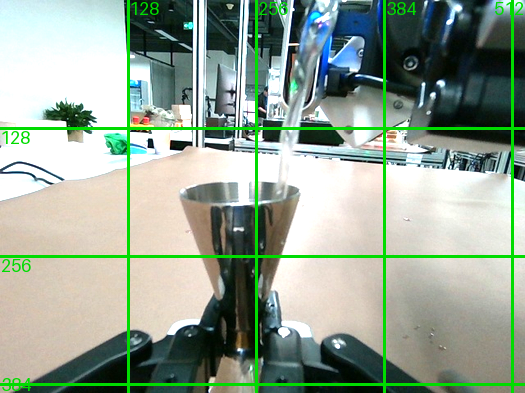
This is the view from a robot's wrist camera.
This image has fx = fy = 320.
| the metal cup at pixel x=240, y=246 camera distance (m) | 0.108 |
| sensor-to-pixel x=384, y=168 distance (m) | 1.119 |
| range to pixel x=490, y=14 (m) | 0.132 |
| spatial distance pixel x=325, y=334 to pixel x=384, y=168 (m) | 0.969 |
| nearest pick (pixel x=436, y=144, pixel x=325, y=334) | pixel x=436, y=144 |
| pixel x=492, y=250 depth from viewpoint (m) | 0.441 |
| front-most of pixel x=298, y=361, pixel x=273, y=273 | pixel x=298, y=361 |
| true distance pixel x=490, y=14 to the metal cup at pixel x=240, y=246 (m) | 0.141 |
